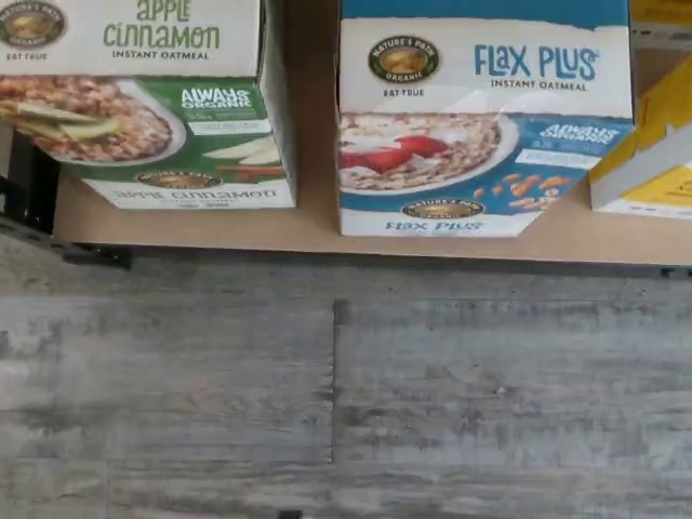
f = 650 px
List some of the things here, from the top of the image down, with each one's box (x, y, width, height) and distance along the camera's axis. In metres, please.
1. blue oatmeal box: [338, 0, 296, 237]; 0.271 m
2. green oatmeal box: [0, 0, 295, 210]; 0.285 m
3. yellow box: [589, 57, 103, 161]; 0.384 m

